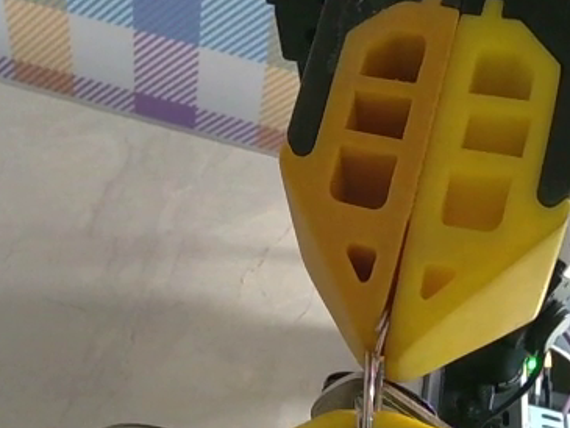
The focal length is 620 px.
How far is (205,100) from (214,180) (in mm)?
177

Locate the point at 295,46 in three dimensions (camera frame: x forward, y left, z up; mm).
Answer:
(155, -3, 42)

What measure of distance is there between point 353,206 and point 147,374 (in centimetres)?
44.0

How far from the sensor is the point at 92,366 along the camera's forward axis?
0.504 meters

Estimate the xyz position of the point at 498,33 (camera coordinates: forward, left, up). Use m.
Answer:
(0.104, -0.038, 0.032)

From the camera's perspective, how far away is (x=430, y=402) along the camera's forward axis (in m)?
0.509

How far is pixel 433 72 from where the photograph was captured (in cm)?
10.4

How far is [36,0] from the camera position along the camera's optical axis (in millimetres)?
822

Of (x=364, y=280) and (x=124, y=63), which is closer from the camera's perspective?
(x=364, y=280)

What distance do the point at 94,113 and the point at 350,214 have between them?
2.408 ft

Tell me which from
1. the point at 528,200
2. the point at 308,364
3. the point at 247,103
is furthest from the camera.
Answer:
the point at 247,103

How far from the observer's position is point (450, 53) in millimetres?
105

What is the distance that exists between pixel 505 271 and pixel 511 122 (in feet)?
0.084

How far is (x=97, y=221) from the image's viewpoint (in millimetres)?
635

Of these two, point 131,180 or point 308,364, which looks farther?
point 131,180

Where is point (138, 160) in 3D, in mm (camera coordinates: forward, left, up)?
(720, 164, 61)

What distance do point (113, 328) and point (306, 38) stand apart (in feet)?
1.425

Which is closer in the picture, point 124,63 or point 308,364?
point 308,364

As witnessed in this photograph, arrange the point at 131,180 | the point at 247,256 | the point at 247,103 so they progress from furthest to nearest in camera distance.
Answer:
the point at 247,103 > the point at 131,180 > the point at 247,256

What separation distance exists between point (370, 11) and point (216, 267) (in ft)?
1.657

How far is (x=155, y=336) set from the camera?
53.4cm

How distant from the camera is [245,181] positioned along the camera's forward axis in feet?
2.341

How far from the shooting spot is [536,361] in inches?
18.87
